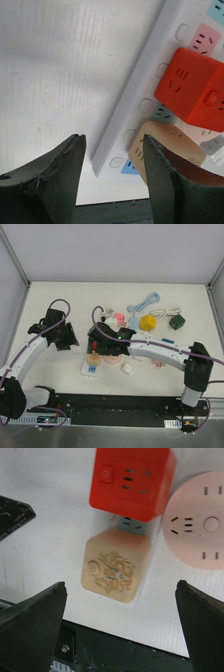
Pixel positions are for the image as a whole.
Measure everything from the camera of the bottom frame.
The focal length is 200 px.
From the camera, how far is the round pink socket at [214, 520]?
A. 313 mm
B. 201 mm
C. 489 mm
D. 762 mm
B. 201 mm
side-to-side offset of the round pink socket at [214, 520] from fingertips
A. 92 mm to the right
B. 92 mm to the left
A. 92 mm to the right
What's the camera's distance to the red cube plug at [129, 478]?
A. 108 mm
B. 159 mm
B. 159 mm
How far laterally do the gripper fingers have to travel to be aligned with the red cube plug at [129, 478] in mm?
5 mm to the right.
